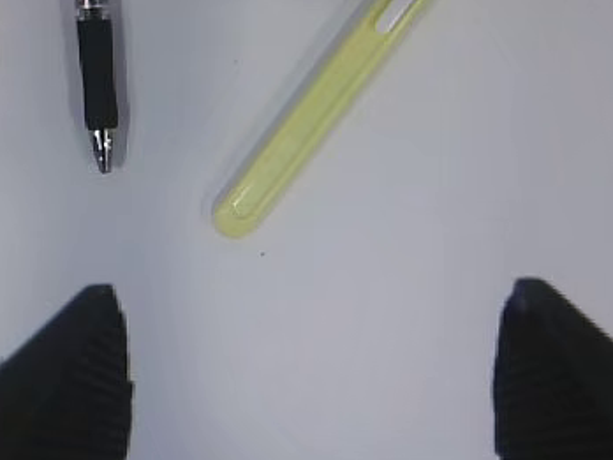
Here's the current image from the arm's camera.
The yellow-green knife at pixel x=332, y=89 appears at a camera distance of 304 millimeters.
Seen from the camera, of the surface at x=444, y=136 and the surface at x=529, y=423 the further one is the surface at x=444, y=136.
Taking depth into account, the surface at x=171, y=108 and the yellow-green knife at pixel x=332, y=89 are 59 millimeters apart.
A string stretched from the surface at x=219, y=427 to the surface at x=529, y=423 would measure 242 millimeters.
Along the camera's viewing axis, the surface at x=324, y=37 is 308 millimeters out.
